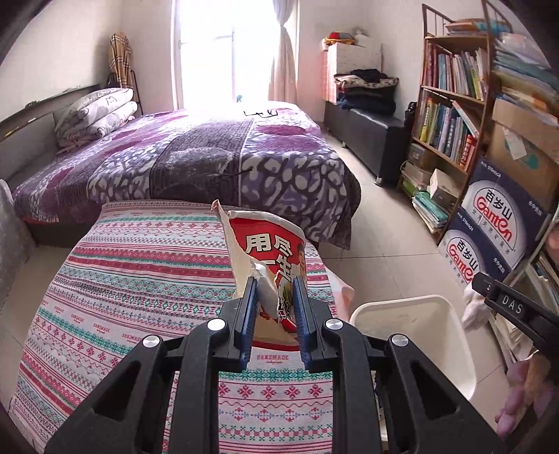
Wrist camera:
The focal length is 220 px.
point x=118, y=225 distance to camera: 437 millimeters.
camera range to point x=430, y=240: 823 millimeters.
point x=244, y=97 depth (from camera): 2192 millimeters.
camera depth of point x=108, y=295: 290 millimeters.
